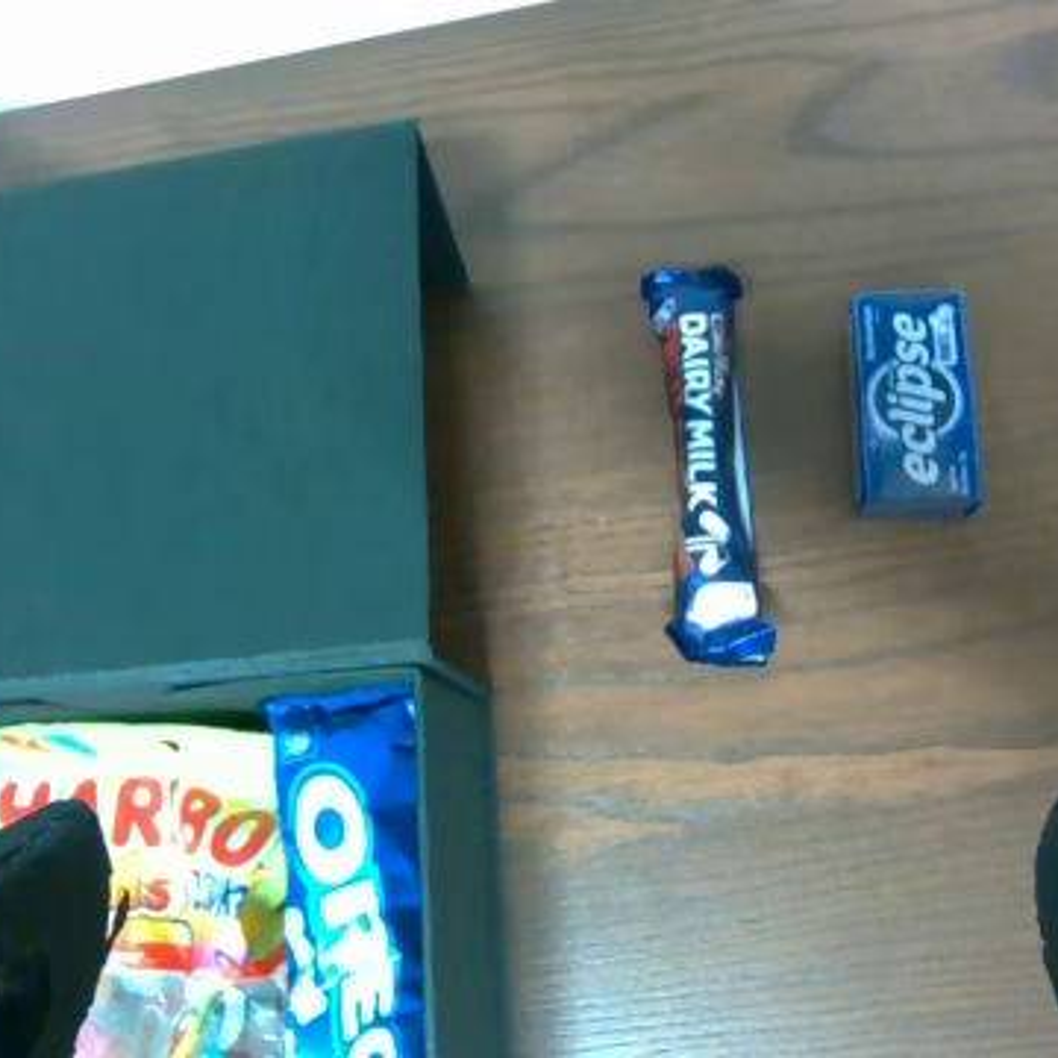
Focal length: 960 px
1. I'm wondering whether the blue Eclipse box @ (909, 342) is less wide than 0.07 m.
Yes.
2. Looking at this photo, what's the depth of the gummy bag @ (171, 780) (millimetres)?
About 310 mm.
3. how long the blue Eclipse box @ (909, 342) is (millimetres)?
About 79 mm.
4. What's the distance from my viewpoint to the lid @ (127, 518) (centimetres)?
About 28.5 cm.
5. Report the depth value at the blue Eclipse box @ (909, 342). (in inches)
About 12.9 in.
